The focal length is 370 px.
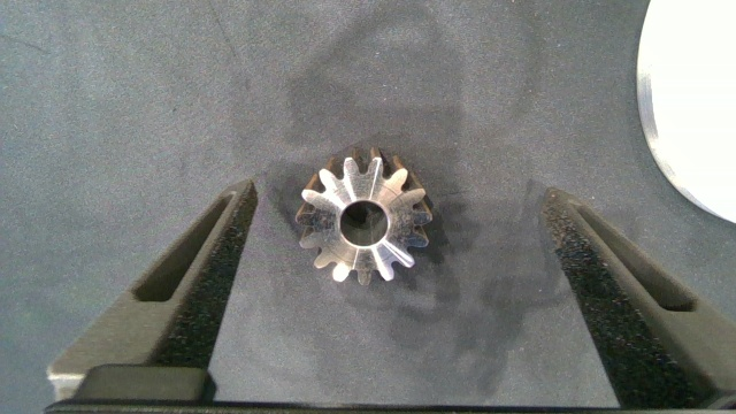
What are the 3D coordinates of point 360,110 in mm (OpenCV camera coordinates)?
(-3, -34, 132)

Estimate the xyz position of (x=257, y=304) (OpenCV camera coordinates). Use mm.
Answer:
(-46, 40, 154)

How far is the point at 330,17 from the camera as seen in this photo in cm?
12.3

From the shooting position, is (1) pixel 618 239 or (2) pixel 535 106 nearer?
(1) pixel 618 239

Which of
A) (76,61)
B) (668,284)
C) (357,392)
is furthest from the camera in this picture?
(357,392)

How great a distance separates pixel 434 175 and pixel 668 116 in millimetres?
82

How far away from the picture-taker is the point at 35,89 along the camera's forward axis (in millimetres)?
128

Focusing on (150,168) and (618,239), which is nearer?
(618,239)

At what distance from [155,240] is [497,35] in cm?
14.6

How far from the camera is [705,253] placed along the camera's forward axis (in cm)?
15.0

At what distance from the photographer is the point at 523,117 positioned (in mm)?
133

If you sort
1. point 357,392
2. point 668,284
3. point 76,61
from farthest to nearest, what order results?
point 357,392, point 76,61, point 668,284

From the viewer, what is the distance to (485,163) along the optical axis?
13.8 centimetres

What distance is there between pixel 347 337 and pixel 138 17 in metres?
0.141

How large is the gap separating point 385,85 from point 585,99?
72 millimetres

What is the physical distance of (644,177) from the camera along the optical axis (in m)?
0.140

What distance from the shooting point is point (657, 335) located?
0.072m

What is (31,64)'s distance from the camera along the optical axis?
4.96 inches

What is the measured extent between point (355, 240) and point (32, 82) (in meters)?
0.124

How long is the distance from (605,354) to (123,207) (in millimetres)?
162

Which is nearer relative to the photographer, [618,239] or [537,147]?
[618,239]

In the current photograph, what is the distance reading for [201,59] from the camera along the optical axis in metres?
0.126

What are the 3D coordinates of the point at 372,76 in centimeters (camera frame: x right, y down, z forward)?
(0.1, -4.5, 12.8)
